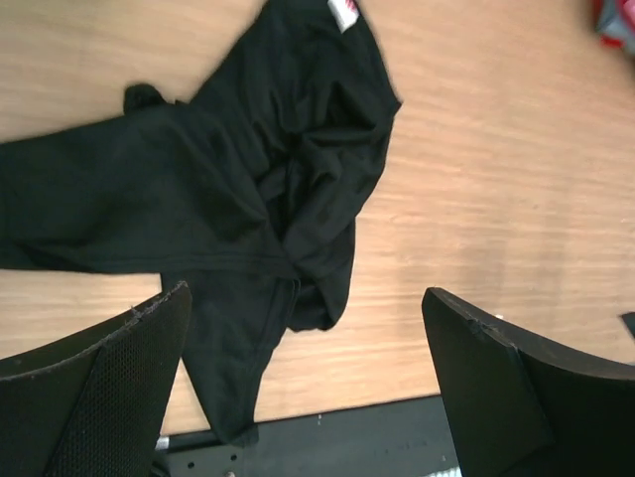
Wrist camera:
Is the camera closer to the spot at <359, 410> than to the spot at <620, 87>?
Yes.

the depth at the spot at <366, 368> (centimetres)? Roughly is fine.
44 centimetres.

Distance from the spot at <620, 87> to the spot at <359, 410> (centimetres)? Roughly is fine.
59 centimetres.

Assess if the spot at <212, 247> is at a larger distance from the camera than the spot at <454, 92>.
No.

How far is the spot at <319, 16> from where the picture was taken (centimetres)? Roughly is fine.
36 centimetres.

Estimate how far from the lens the spot at <429, 425> is. Answer in centimetres. Roughly is fine.
49 centimetres.

